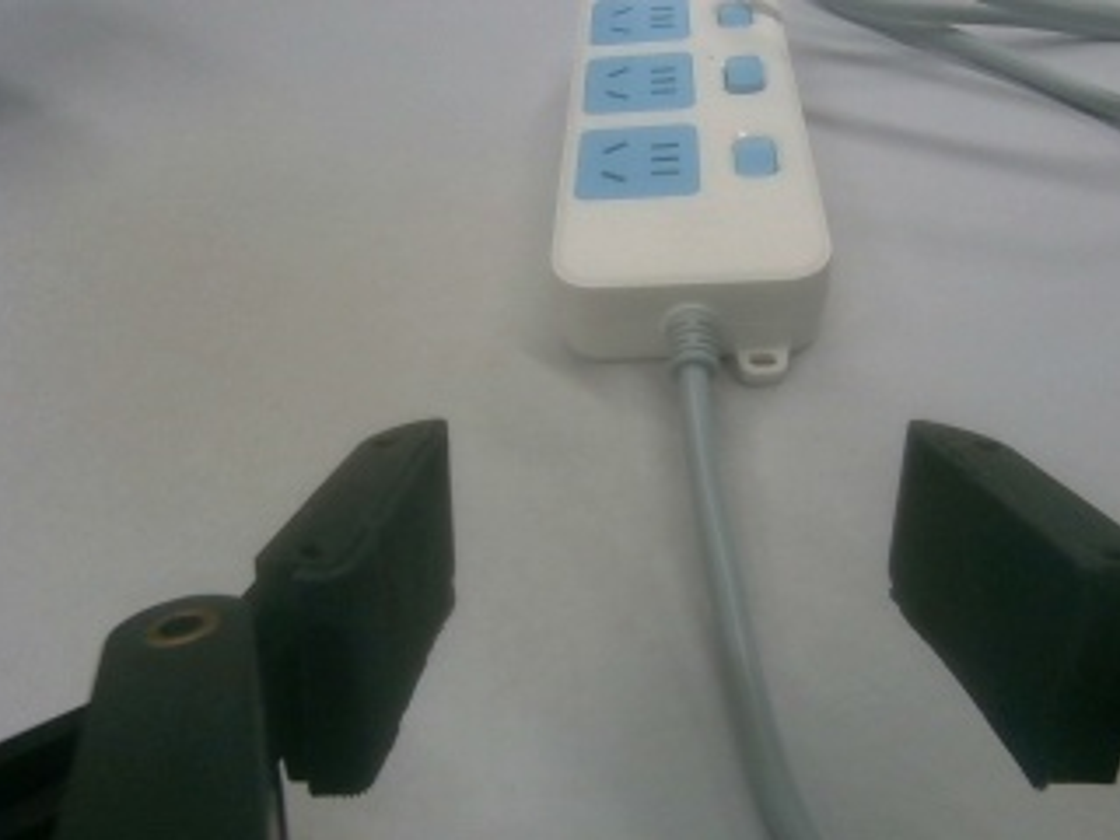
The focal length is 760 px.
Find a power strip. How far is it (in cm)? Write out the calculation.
Pixel: (687, 187)
Edge pixels: (561, 190), (817, 190)
Span in pixels = 817 − 561 = 256 px
Physical span ≈ 6.9 cm
Distance = focal length × physical span ÷ span in pixels = 760 × 6.9 ÷ 256 = 20.5 cm
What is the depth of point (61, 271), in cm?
25.5
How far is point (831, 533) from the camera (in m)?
0.174
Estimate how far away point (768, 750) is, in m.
0.145
